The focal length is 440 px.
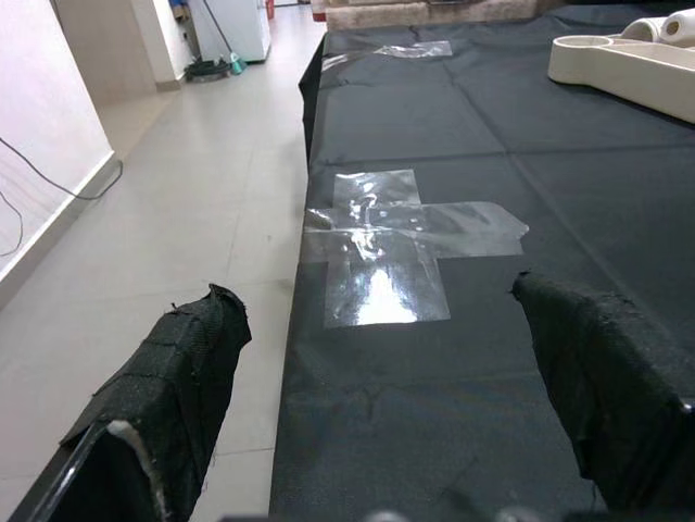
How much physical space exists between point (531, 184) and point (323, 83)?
0.320 metres

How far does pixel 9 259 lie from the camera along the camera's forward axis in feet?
4.902

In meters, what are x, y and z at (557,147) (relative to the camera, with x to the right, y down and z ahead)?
(0.160, -0.090, 0.347)

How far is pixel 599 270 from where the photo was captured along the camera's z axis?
220 mm

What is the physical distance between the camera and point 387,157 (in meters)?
0.351

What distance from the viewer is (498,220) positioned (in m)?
0.266

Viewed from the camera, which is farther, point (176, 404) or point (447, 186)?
point (447, 186)

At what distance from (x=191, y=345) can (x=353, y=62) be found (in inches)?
23.42

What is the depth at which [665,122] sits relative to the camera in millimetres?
377

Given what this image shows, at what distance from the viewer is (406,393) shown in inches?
6.59

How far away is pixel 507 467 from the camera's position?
0.142m

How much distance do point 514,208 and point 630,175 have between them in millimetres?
98

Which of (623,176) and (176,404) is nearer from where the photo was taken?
(176,404)

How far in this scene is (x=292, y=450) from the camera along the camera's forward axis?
5.95 inches

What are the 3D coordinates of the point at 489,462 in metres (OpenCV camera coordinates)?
(0.044, 0.065, 0.144)

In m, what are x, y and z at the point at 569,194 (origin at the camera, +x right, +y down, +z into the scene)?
(0.140, -0.044, 0.287)

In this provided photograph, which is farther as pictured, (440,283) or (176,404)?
(440,283)

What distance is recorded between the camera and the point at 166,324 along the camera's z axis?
80 mm

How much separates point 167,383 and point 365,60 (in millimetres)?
617

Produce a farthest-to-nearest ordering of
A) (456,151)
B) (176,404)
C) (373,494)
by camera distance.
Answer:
1. (456,151)
2. (373,494)
3. (176,404)

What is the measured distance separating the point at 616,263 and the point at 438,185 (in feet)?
0.407

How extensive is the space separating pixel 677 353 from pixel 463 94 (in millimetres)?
449

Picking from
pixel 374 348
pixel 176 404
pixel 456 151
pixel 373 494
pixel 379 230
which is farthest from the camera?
pixel 456 151
